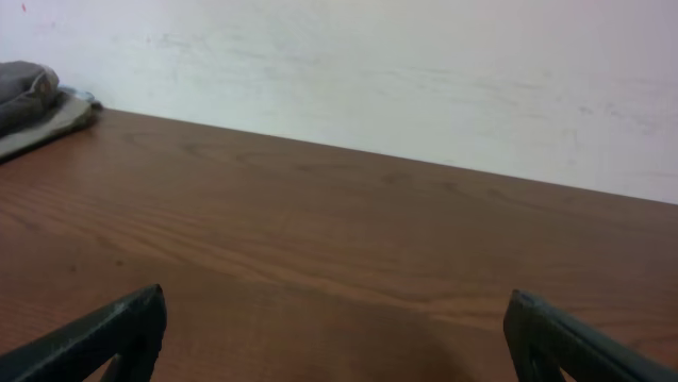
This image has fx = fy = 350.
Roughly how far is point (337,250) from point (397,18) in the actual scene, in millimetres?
My estimate is 360 mm.

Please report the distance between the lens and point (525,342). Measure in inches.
Estimated at 3.4 in.

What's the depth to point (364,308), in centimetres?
About 31.5 cm from the camera.

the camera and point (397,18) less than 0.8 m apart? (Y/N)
Y

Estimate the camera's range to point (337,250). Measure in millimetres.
Estimated at 381 mm.

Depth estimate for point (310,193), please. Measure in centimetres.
About 47.9 cm.

